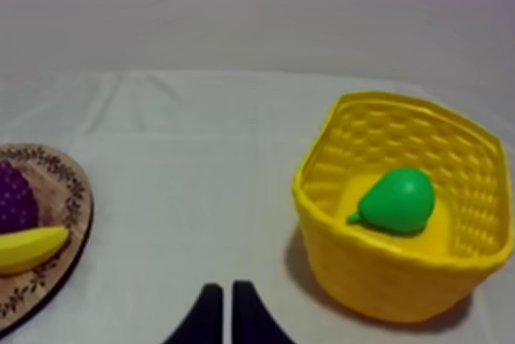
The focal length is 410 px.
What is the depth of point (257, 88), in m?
0.60
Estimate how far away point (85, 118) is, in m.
0.55
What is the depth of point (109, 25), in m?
0.60
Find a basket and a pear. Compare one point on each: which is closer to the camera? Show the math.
Basket: pixel (386, 277), depth ≈ 27.9 cm
Pear: pixel (399, 199), depth ≈ 38.0 cm
Compare the depths: 27.9 < 38.0
Closer: basket
